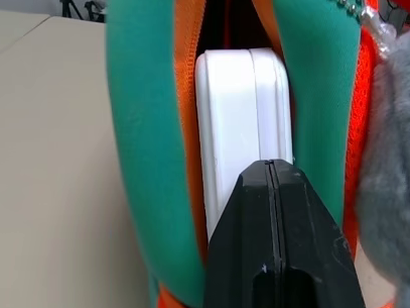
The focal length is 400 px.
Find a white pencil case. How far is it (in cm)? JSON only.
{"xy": [240, 122], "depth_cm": 11.8}
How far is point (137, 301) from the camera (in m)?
0.270
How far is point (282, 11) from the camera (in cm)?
12.2
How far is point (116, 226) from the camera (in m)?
0.318
